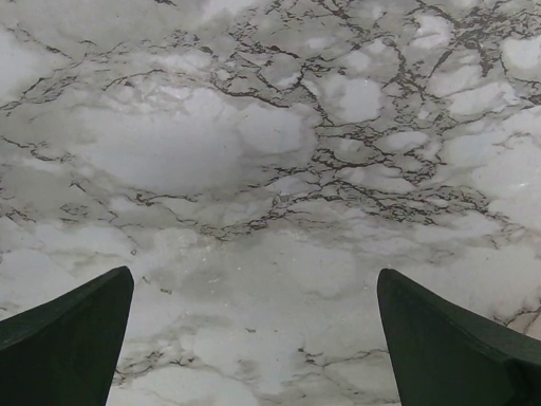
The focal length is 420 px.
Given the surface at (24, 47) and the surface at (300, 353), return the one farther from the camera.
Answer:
The surface at (300, 353).
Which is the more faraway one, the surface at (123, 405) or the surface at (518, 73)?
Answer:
The surface at (123, 405).
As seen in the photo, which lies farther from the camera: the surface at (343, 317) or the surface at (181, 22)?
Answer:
The surface at (343, 317).
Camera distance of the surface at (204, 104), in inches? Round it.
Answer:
8 inches.
